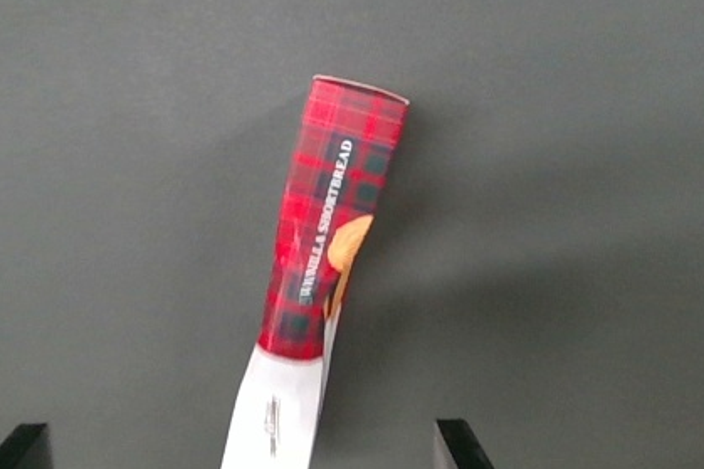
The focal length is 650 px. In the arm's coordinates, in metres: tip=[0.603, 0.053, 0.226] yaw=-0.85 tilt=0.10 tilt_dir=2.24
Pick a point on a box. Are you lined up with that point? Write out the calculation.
Box: at (325, 249)
Spot straight below the gripper: (284, 295)
Offset right in the picture ≈ 0.017 m
Offset up in the picture ≈ 0.020 m
Picture right, in the arm's axes = (cos(yaw), sin(yaw)) = (cos(-0.85), sin(-0.85)) = (0.660, -0.751)
Picture up, in the arm's axes = (-sin(yaw), cos(yaw)) = (0.751, 0.660)
Move = offset right × picture right + offset up × picture up = 0.017 × (0.660, -0.751) + 0.020 × (0.751, 0.660) = (0.026, 0.000) m
New position = tip + move = (0.603, 0.053) + (0.026, 0.000) = (0.629, 0.053) m
Distance to move = √(0.026² + 0.000²) = 0.026 m
Lined up (within 0.02 m)? 0.026 ≥ 0.02, so no
